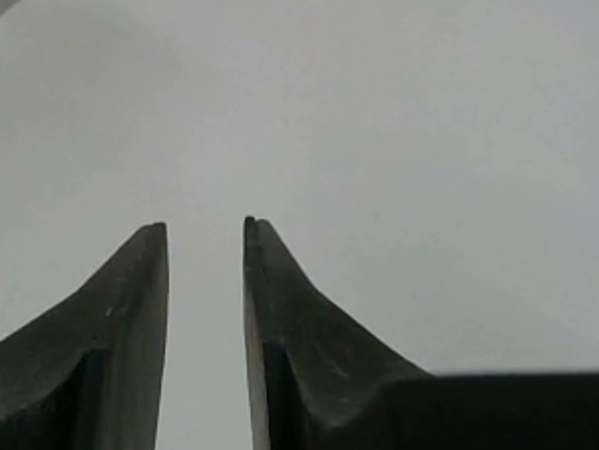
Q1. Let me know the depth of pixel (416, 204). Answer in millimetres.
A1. 449 mm

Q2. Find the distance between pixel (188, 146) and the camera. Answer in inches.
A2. 20.3 in

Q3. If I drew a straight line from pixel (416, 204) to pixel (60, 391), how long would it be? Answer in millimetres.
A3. 385 mm

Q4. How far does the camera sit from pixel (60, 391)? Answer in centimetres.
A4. 7.6 cm

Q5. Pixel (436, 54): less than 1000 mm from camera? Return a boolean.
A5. true

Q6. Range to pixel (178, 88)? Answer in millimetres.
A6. 550 mm

